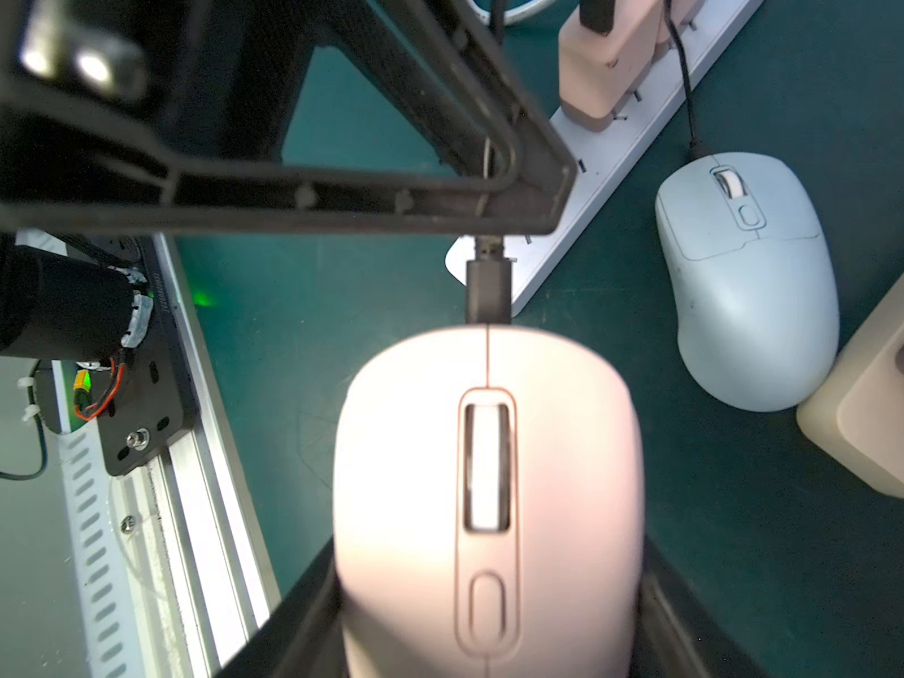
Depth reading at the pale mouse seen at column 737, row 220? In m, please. About 0.162 meters
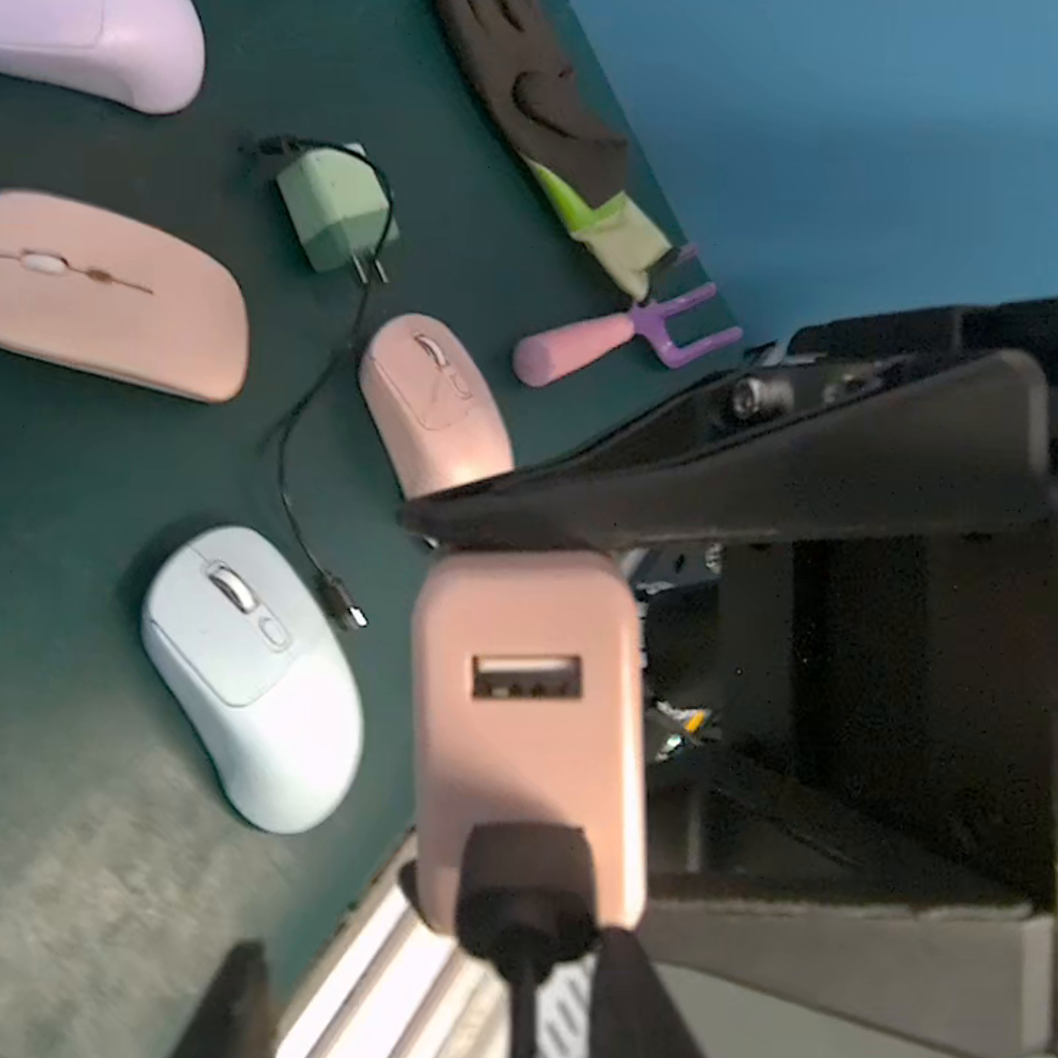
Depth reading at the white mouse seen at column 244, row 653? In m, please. About 0.330 meters
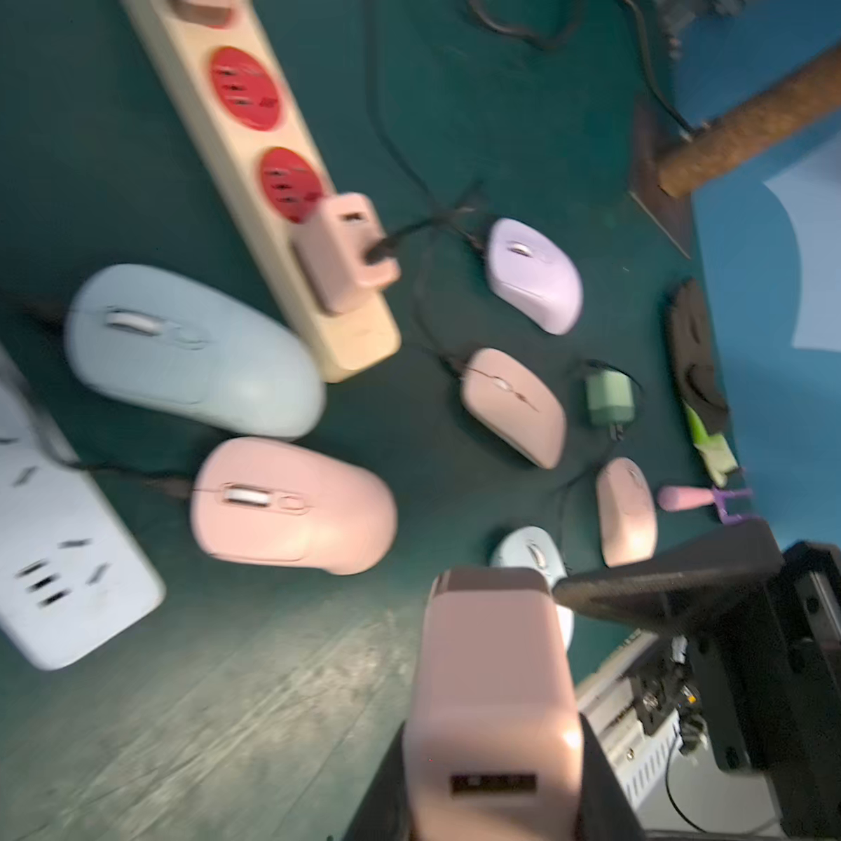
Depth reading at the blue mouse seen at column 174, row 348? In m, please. About 0.205 meters
